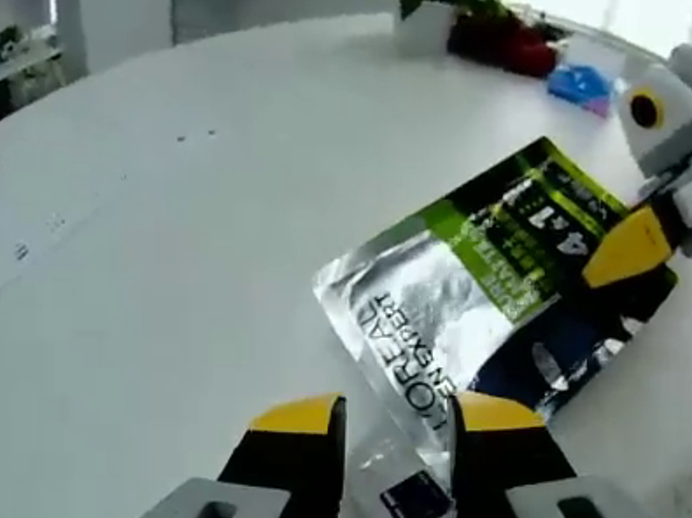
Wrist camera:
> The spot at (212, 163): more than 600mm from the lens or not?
No
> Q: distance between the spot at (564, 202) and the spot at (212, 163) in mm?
279
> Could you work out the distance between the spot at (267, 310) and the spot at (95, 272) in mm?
127
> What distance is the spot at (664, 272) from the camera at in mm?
135
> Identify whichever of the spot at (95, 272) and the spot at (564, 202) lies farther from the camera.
spot at (95, 272)
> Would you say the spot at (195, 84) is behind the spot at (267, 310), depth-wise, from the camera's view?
Yes
